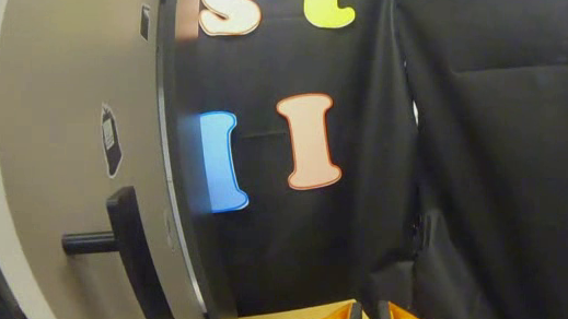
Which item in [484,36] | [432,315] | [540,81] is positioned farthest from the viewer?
[432,315]

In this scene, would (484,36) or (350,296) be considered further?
(350,296)

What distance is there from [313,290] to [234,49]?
85.4 centimetres

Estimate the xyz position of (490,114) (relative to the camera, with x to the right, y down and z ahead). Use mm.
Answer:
(481, -125, 710)

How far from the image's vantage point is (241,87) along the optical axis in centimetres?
96.6

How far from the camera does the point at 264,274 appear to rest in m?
0.99

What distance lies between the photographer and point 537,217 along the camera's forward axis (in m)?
0.61

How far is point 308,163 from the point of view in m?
1.02

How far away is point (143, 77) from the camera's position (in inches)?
12.80

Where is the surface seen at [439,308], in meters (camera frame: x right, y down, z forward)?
(0.446, 0.523, 0.893)

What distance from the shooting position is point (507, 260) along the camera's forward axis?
2.294ft

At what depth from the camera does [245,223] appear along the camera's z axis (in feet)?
3.18

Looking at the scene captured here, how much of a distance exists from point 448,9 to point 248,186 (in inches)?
31.14

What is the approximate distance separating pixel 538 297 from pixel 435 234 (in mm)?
398

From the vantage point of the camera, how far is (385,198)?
103.3cm

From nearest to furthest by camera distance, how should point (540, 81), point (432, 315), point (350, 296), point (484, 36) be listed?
point (540, 81), point (484, 36), point (432, 315), point (350, 296)

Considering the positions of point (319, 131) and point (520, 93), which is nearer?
point (520, 93)

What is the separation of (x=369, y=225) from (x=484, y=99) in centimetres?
56.1

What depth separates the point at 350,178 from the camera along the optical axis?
3.471 feet

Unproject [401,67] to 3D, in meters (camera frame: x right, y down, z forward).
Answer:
(0.358, -0.334, 1.018)

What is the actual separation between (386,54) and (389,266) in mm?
779

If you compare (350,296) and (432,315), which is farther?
(350,296)

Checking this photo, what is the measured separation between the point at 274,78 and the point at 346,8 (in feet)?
1.21
